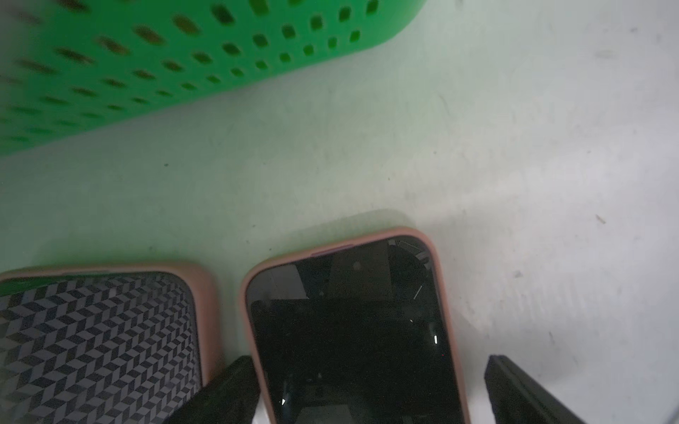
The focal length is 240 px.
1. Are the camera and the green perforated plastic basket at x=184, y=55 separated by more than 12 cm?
No.
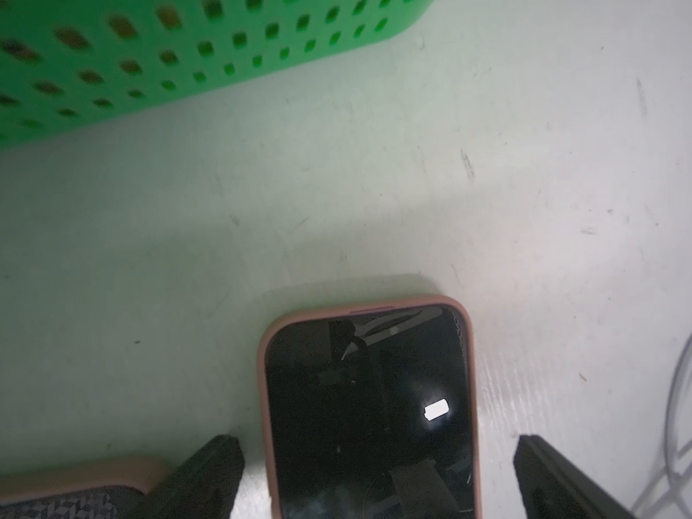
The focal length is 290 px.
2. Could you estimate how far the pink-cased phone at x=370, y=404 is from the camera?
10.2 cm.
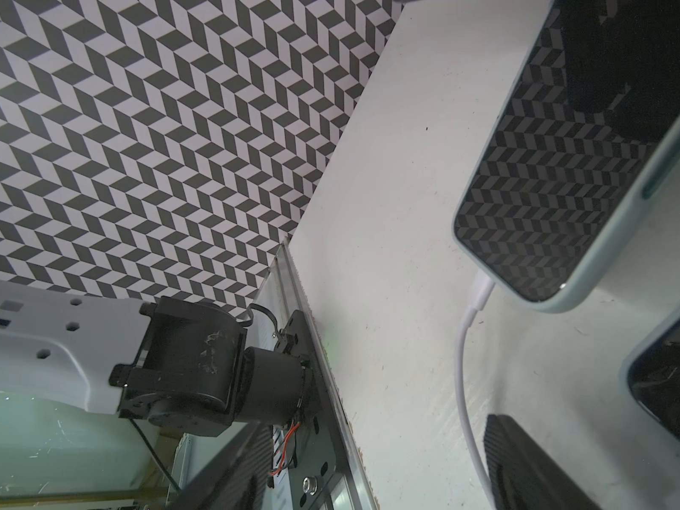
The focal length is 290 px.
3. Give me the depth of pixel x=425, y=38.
32.8 cm.
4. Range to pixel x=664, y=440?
9.4 cm.
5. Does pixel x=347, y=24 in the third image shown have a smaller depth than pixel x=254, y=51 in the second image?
No.
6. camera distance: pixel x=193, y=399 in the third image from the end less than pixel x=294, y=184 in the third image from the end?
Yes.
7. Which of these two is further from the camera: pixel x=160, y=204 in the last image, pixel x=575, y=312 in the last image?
Pixel x=160, y=204 in the last image.
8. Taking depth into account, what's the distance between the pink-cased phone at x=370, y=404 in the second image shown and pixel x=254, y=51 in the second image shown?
11.1 cm.
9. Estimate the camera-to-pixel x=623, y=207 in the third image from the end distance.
10.0 cm.
